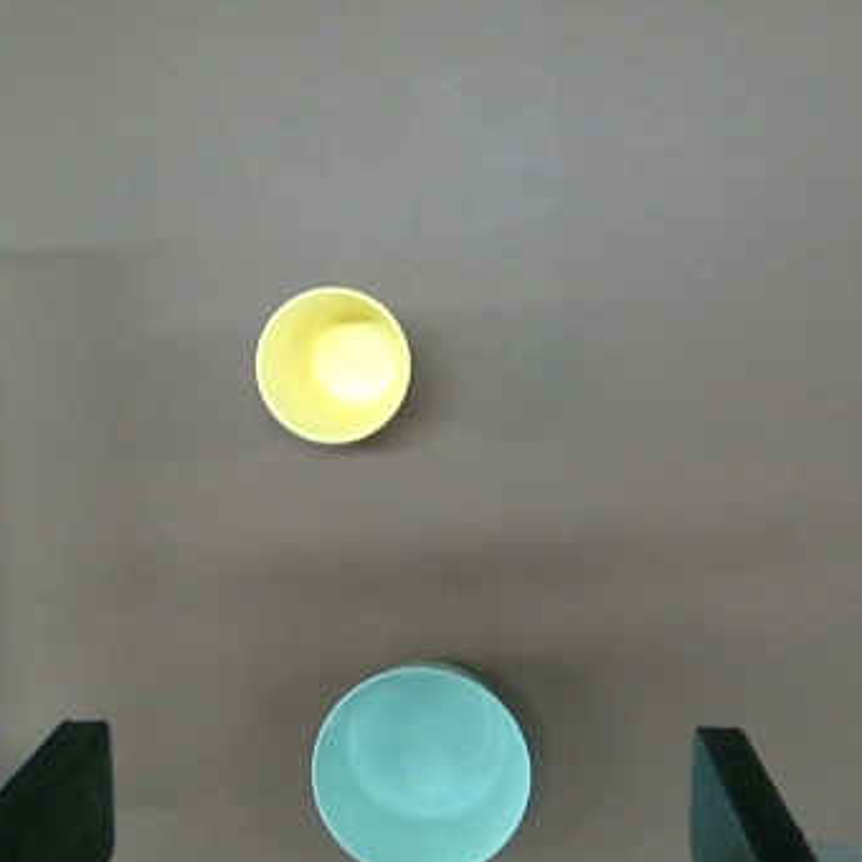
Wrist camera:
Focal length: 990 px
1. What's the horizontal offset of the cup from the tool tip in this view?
0.068 m to the left
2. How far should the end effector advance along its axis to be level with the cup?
around 0.402 m
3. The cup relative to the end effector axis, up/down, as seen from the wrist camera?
0.030 m up
